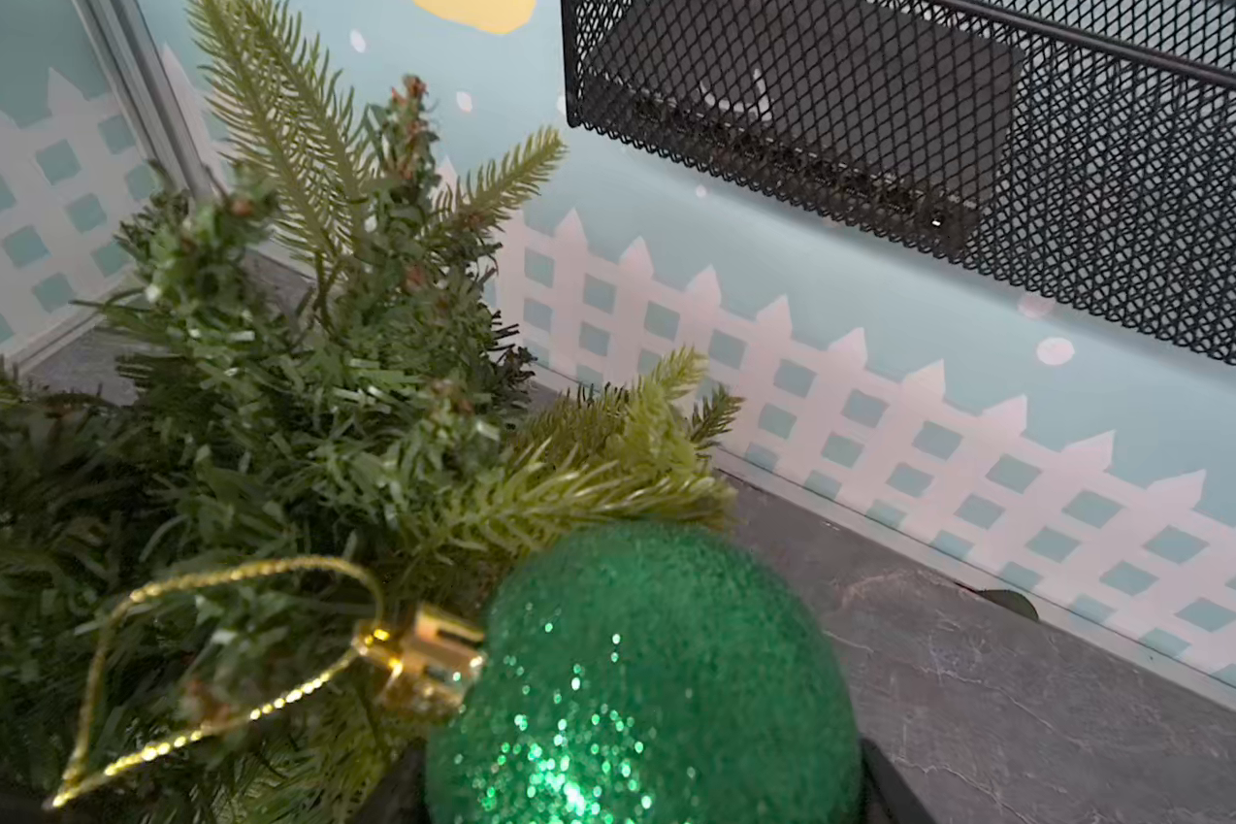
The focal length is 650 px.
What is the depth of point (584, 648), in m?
0.076
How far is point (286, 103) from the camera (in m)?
0.180
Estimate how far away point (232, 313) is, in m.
0.113
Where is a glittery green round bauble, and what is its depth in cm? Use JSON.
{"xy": [645, 765], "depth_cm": 7.1}
